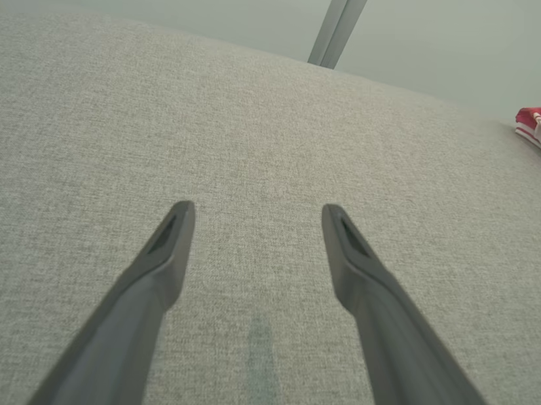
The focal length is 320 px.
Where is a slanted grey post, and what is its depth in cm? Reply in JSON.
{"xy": [342, 16], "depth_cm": 57.4}
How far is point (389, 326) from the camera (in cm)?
7.0
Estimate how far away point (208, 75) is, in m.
0.253
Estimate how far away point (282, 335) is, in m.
0.133
